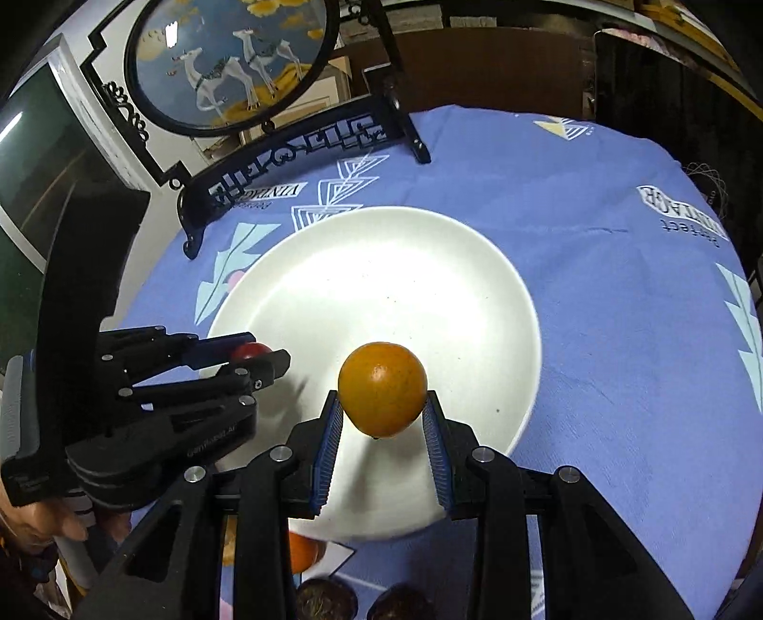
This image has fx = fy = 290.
What's the grasp width for the orange fruit near (382, 379) in cm? No need to be exact. Return JSON.

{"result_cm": 3}

As seen in the photo, which lies farther from the camera: the white plate near (411, 278) or the orange fruit near (382, 379)? Return JSON.

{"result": "white plate"}

